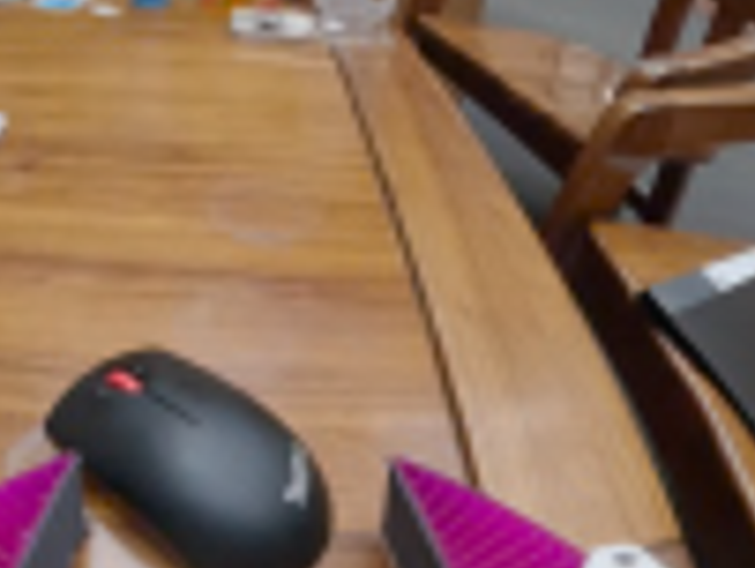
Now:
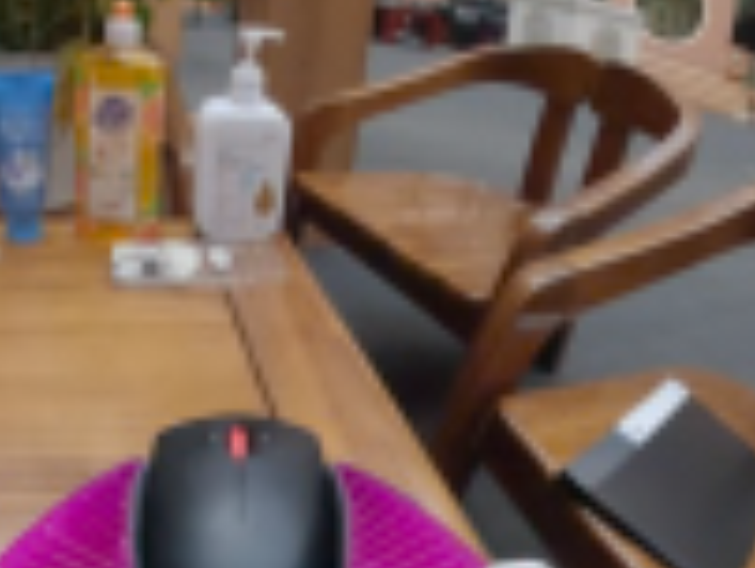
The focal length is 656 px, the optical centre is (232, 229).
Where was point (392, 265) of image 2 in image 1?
[504, 104]
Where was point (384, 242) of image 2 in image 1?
[499, 82]
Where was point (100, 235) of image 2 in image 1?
[223, 2]
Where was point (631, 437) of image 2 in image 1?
[715, 282]
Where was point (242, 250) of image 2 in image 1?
[355, 23]
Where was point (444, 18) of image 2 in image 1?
out of view
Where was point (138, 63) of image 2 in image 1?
out of view
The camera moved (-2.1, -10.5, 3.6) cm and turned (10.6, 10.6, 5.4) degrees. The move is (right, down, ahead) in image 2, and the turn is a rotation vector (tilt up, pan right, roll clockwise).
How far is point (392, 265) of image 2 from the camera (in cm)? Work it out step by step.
Match in image 1: (504, 104)
Lens distortion: too large to triangulate
Depth ≈ 107.4 cm
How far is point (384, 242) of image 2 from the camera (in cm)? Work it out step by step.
Match in image 1: (499, 82)
Lens distortion: too large to triangulate
Depth ≈ 109.1 cm
